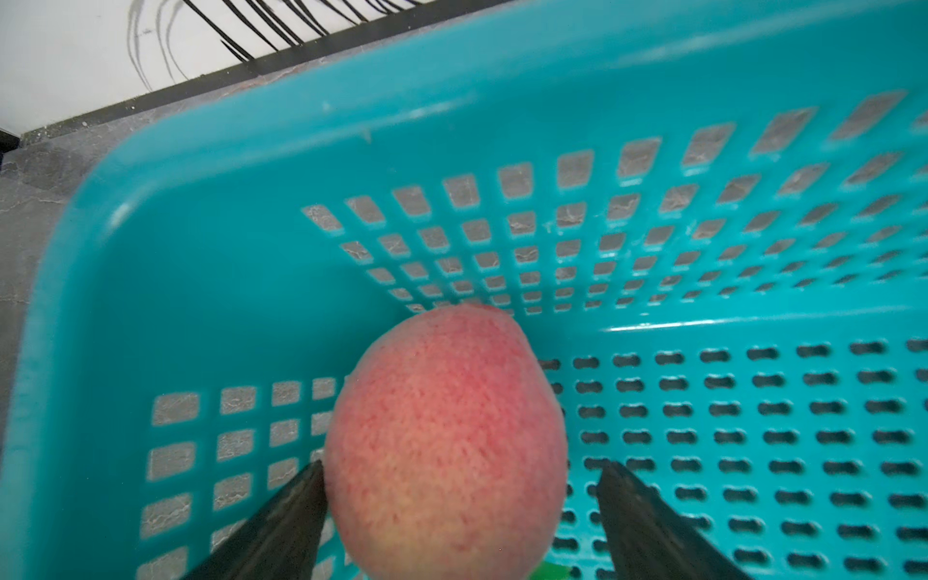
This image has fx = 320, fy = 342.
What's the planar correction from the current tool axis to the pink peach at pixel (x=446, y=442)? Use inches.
0.1 to the left and 1.1 up
